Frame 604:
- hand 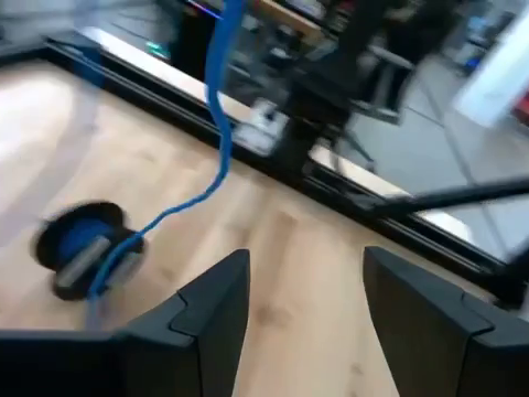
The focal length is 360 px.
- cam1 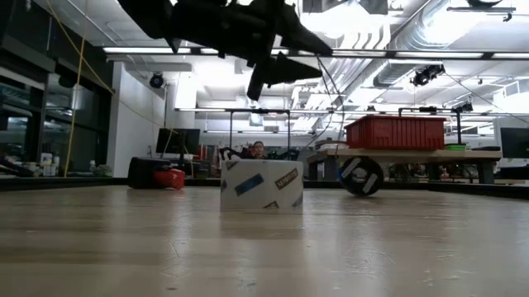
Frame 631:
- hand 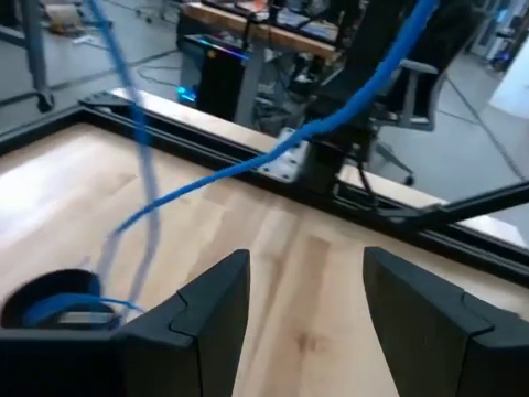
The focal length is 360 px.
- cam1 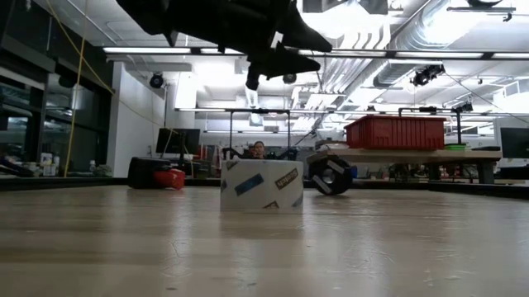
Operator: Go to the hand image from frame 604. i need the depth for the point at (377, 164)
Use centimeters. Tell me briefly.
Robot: Depth: 265.7 cm.
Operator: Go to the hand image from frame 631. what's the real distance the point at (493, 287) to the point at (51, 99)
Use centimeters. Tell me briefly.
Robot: 226.7 cm or so.
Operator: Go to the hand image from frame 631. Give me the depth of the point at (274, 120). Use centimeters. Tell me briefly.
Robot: Approximately 241.8 cm.
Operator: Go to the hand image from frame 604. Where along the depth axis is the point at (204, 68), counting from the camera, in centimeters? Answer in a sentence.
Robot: The camera is 208.3 cm from the point at (204, 68).
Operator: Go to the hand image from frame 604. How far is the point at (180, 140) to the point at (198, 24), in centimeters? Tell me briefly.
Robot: 176.0 cm or so.
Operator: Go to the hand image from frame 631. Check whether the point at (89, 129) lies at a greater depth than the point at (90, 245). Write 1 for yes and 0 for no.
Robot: 1
